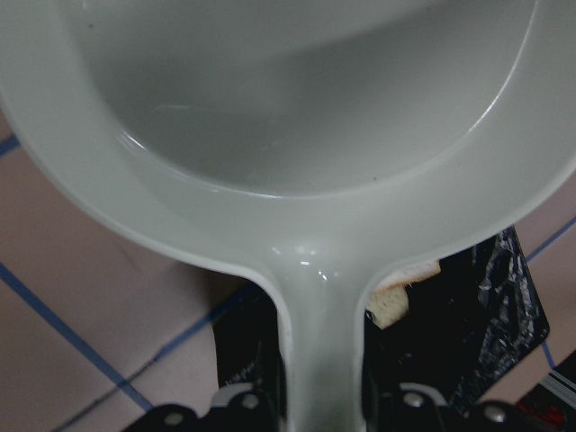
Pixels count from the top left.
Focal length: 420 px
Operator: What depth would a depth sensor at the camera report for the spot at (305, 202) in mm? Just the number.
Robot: 182
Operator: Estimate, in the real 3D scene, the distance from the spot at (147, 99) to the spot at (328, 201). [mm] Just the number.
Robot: 87
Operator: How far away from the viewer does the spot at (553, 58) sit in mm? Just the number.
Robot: 160
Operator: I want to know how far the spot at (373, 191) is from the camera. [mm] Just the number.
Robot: 182
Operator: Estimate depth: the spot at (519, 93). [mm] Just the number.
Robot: 170
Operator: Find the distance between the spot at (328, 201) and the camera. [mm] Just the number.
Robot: 182
